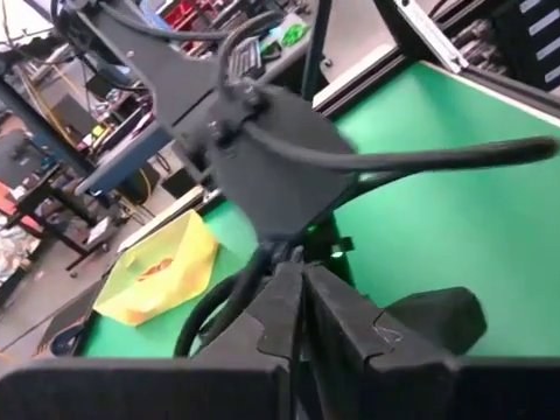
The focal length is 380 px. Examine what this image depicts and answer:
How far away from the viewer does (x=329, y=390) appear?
0.257 ft

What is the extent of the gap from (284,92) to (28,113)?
108.7 cm

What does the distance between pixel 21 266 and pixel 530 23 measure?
6.37 metres

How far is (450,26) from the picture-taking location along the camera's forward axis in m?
0.59

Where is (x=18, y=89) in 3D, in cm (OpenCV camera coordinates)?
(-71.1, -32.8, 99.7)

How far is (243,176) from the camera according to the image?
0.18 m

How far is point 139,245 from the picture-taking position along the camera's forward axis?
641mm

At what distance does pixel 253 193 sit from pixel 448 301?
0.11 meters

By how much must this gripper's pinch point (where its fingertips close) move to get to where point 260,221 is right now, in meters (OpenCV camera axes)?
(-0.016, -0.015, 0.066)

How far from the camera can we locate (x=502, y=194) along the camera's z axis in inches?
12.78

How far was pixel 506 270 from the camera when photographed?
10.82 inches

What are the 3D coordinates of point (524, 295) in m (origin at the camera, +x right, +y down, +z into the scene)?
(0.163, 0.057, 0.255)

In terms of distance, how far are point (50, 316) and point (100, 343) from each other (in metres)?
3.92

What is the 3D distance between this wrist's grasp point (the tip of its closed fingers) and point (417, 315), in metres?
0.10

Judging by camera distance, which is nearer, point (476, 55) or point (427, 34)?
point (427, 34)

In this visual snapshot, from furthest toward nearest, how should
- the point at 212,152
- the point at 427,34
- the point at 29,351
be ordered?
the point at 29,351, the point at 427,34, the point at 212,152

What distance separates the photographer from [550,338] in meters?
0.23

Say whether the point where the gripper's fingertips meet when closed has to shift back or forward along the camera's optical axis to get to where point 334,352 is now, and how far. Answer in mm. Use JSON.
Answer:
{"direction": "back", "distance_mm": 35}

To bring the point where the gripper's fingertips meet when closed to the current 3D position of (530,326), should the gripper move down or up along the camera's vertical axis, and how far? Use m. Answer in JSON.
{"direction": "down", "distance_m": 0.053}

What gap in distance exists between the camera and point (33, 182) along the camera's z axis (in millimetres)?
3854

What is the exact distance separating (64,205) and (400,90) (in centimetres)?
457.4

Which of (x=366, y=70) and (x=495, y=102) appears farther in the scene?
(x=366, y=70)

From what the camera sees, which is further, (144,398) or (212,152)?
(212,152)

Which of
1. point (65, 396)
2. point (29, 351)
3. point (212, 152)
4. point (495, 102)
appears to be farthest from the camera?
point (29, 351)

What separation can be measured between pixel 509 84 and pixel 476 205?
0.594ft

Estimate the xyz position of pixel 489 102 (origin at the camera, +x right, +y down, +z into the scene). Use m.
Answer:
(0.231, -0.119, 0.423)

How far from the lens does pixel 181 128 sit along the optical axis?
0.863 feet
